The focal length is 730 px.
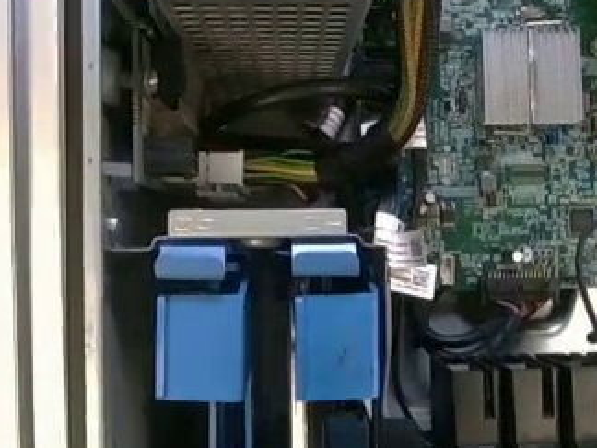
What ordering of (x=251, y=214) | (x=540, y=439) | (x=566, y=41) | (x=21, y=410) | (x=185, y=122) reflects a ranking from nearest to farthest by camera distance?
(x=251, y=214) < (x=185, y=122) < (x=540, y=439) < (x=566, y=41) < (x=21, y=410)

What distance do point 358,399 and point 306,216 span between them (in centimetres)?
4.8

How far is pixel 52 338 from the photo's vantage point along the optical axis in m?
0.34

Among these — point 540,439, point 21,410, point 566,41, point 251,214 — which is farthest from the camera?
point 21,410

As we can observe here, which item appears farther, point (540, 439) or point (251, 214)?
point (540, 439)

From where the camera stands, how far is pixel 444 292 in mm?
322

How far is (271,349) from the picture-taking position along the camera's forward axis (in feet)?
0.68

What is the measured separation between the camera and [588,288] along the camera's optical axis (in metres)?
0.32

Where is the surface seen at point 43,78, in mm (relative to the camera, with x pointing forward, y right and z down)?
(339, -119, -68)

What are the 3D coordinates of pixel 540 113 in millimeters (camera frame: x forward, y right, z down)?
(312, 105, -48)

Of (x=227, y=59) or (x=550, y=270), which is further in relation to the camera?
(x=550, y=270)

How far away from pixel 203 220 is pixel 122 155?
29 mm

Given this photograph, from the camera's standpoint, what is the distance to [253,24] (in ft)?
0.66

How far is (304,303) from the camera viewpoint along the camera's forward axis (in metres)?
0.18

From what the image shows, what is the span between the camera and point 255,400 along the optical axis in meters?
0.21

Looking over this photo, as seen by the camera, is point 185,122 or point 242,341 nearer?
point 242,341

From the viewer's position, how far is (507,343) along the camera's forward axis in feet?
1.08

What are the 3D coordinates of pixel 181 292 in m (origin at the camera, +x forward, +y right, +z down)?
(0.180, -0.029, 0.017)

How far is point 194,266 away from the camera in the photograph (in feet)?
0.58

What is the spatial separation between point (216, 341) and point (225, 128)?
10.4cm

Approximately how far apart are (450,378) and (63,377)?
0.18 meters

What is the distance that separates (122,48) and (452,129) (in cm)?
17.4

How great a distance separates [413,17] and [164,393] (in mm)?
145
